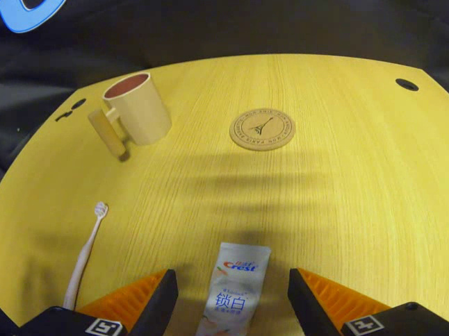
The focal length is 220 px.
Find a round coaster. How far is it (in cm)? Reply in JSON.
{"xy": [263, 128], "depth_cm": 30.0}
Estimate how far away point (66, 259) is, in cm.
21.4
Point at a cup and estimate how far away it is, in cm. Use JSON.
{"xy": [133, 101], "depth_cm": 27.0}
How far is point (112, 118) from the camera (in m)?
0.269
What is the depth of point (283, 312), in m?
0.155
